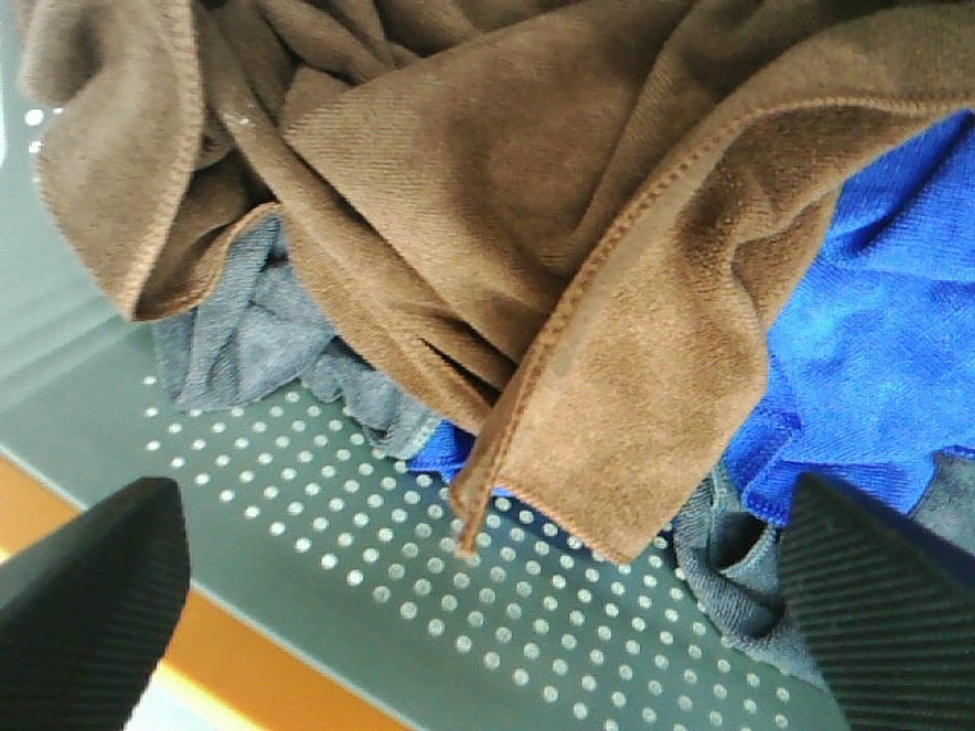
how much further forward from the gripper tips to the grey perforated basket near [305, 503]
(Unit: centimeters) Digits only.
12.1
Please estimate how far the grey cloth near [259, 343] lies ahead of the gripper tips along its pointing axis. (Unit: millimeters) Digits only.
155
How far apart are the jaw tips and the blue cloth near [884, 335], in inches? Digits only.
5.8
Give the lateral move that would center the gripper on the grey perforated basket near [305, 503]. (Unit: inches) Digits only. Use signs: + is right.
-2.4
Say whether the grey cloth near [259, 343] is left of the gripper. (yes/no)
Yes.
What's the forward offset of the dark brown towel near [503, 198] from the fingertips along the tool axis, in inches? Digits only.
3.7
